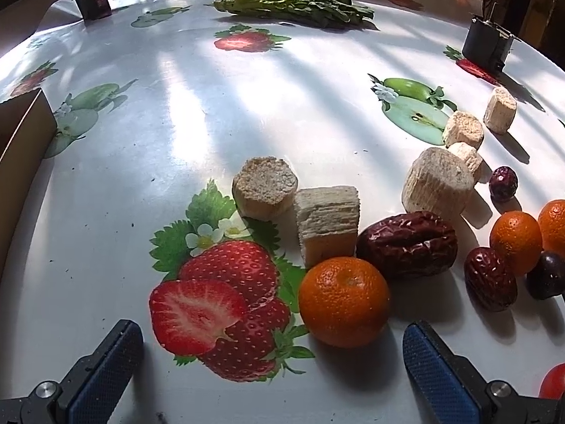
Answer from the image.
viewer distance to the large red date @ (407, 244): 0.109 meters
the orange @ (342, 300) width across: 0.031 meters
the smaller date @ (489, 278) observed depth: 0.108 meters
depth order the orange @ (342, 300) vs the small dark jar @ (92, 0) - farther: The small dark jar
